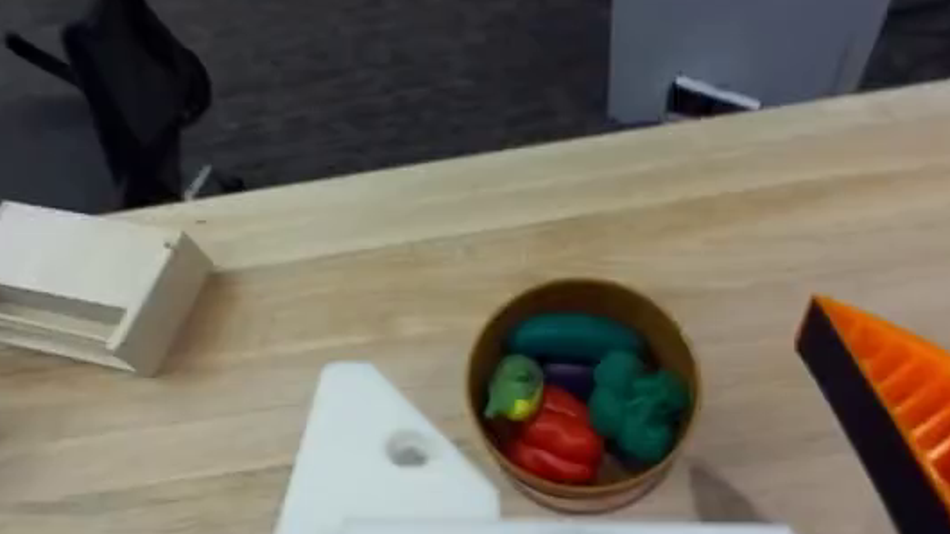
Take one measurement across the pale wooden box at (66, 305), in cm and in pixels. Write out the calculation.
Real size ≈ 12.0 cm
Edges: (56, 354), (86, 215)
Size in pixels = √((86 - 56)² + (354 - 215)²) = 142 px
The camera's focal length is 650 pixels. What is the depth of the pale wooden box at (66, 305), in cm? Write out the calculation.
Distance from the camera = focal length × real size / size in pixels = 650 × 12.0 / 142 = 54.9 cm
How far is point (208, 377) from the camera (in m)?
0.532
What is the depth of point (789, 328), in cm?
49.5
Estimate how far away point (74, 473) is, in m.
0.503
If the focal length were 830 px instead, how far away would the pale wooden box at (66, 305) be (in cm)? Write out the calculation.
Distance from the camera = focal length × real size / size in pixels = 830 × 12.0 / 142 = 70.1 cm
